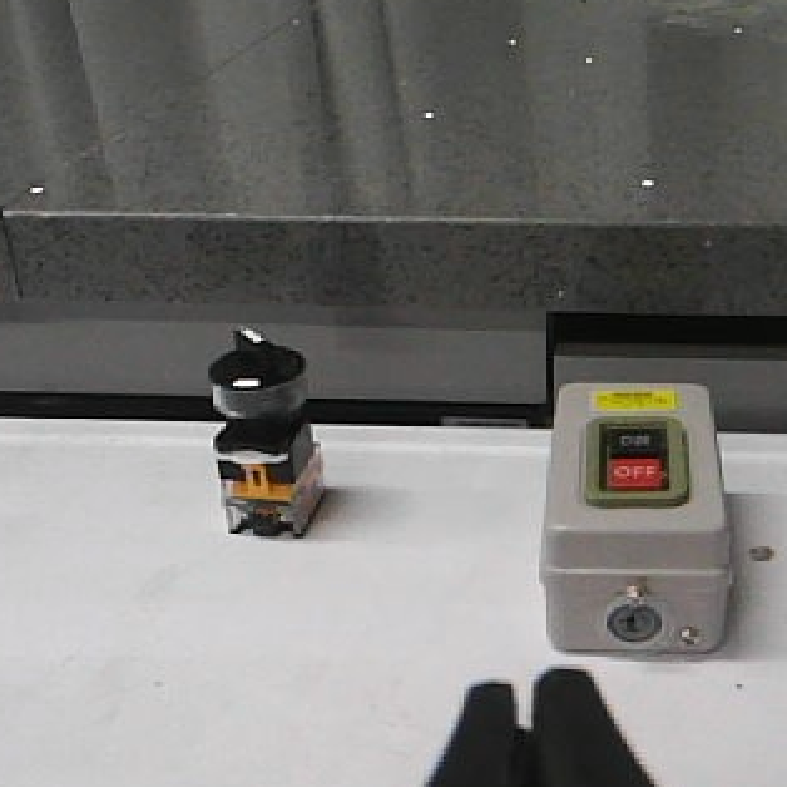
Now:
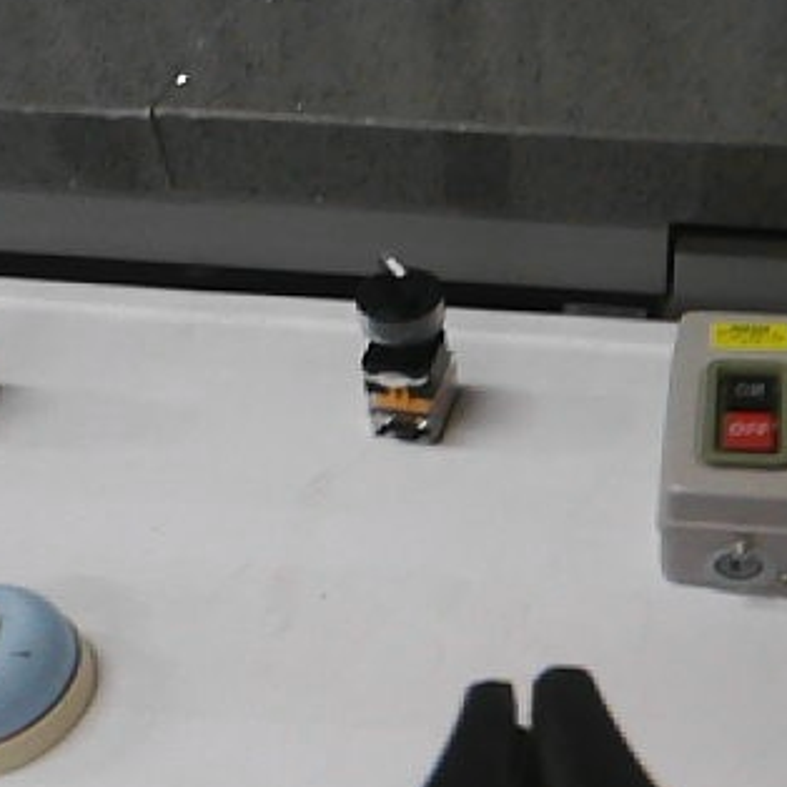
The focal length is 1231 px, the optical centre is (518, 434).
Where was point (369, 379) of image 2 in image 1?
[222, 461]
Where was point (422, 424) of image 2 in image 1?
[283, 516]
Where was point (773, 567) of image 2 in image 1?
[672, 622]
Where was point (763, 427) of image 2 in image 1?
[650, 469]
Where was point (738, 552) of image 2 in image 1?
[632, 599]
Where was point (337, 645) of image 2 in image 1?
[171, 732]
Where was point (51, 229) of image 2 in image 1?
out of view
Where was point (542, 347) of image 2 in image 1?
[418, 454]
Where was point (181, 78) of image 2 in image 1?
[37, 189]
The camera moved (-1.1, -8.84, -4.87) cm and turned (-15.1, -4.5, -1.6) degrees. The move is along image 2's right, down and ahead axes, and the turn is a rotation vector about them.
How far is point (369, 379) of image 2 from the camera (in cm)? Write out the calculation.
Same point in image 1: (222, 461)
Lens distortion: small
With the camera's turn undone = (222, 461) rotated by (15.1, 4.5, 1.6) degrees = (320, 126)
Shift in y = 126 - 379 = -253 px
Pixels from centre = 126 - 434 = -308 px
Depth = (focal length × move down - pixels from centre × move ahead) / shift = (1231 × (-8.84) - (-308) × (-4.87)) / (-253) = (-10882.04 - 1499.96) / (-253) = -12382 / (-253) = 48.9 cm
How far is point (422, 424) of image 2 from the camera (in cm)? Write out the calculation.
Same point in image 1: (283, 516)
Lens distortion: small
With the camera's turn undone = (283, 516) rotated by (15.1, 4.5, 1.6) degrees = (382, 184)
Shift in y = 184 - 424 = -240 px
Pixels from centre = 184 - 434 = -250 px
Depth = (focal length × move down - pixels from centre × move ahead) / shift = (1231 × (-8.84) - (-250) × (-4.87)) / (-240) = (-10882.04 - 1217.5) / (-240) = -12099.54 / (-240) = 50.4 cm
